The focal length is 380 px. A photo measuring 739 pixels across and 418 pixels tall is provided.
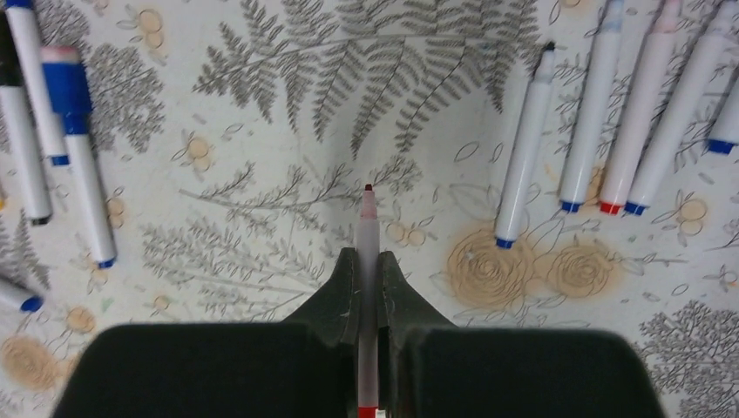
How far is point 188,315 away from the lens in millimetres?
212

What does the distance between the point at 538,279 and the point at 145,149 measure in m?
0.204

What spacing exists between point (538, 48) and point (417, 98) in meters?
0.053

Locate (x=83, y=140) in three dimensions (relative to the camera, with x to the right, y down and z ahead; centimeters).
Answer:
(-14.5, -3.6, 18.6)

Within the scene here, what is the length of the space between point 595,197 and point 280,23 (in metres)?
0.159

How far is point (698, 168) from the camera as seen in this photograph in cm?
15.7

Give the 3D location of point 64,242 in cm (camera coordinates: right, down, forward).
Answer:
(-17.5, 1.6, 21.0)

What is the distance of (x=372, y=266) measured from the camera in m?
0.125

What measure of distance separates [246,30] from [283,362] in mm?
172

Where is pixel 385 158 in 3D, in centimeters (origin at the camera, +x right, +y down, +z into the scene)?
(0.6, -2.5, 17.4)

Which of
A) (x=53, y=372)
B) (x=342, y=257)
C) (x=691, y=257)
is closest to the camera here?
(x=342, y=257)

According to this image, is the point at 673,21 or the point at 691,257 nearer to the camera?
the point at 673,21

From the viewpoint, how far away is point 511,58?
0.512 ft

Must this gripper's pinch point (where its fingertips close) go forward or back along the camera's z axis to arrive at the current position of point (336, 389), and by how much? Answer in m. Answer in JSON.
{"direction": "back", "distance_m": 0.095}

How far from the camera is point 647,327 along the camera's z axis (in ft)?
0.583

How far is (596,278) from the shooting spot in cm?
17.5

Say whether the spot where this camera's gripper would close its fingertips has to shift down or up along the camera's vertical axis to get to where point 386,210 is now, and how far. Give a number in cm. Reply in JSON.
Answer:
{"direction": "up", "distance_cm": 2.0}

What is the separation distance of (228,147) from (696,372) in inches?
9.89

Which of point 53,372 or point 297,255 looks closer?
point 297,255

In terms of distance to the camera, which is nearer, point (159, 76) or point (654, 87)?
point (654, 87)

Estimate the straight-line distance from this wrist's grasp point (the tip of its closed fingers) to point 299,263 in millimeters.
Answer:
58

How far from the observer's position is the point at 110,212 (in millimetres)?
202

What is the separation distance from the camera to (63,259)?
0.701 ft

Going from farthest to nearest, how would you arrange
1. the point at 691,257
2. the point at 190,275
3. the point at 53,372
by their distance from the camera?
the point at 53,372 > the point at 190,275 > the point at 691,257

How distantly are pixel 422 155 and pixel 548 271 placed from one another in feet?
0.266

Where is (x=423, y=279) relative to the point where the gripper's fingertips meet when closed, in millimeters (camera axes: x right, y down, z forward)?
(25, 14, 37)

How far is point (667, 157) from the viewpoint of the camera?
0.495 ft
